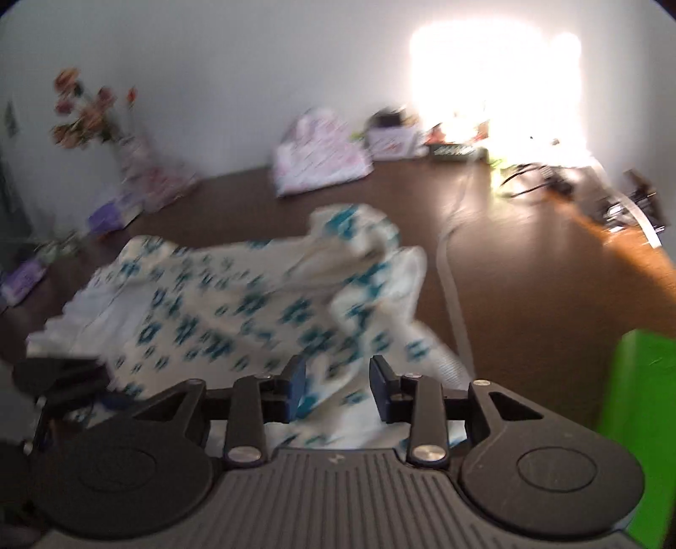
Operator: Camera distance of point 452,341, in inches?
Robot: Depth: 8.3 in.
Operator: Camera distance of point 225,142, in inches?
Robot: Depth: 29.5 in.
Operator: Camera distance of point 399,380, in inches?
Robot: Depth: 3.9 in.
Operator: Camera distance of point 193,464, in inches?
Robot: Depth: 1.9 in.
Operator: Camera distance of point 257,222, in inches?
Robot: Depth: 16.4 in.
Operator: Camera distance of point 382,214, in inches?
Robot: Depth: 14.9 in.
